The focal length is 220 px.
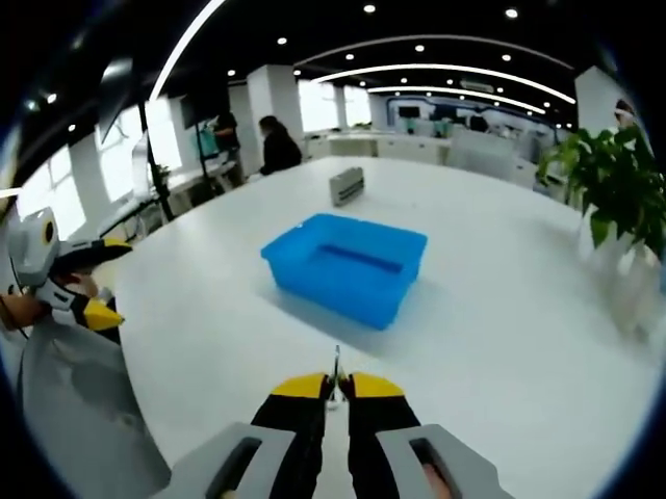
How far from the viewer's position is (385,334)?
21.3cm

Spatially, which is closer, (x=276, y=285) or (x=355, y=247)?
(x=276, y=285)

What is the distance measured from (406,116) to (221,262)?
5.152 metres

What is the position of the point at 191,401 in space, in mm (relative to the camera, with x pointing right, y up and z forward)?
(-143, -136, 151)

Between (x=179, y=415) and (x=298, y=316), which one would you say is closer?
(x=179, y=415)

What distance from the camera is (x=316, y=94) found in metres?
4.027

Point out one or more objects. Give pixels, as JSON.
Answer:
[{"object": "tweezers", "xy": [337, 363]}, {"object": "container", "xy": [339, 280]}]

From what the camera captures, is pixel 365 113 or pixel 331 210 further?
pixel 365 113

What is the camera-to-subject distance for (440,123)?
3798 mm

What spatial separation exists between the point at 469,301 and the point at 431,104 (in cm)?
570.1

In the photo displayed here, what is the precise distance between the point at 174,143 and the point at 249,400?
4.230 meters

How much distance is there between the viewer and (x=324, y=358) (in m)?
0.197

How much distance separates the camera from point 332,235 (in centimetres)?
33.5

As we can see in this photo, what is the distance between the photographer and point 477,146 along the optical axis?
43.76 inches

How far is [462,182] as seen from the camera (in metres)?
0.644

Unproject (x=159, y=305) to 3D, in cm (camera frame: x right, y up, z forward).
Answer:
(-28.4, -6.5, 26.7)

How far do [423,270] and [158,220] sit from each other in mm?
2165

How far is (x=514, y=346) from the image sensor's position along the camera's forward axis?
0.168 meters
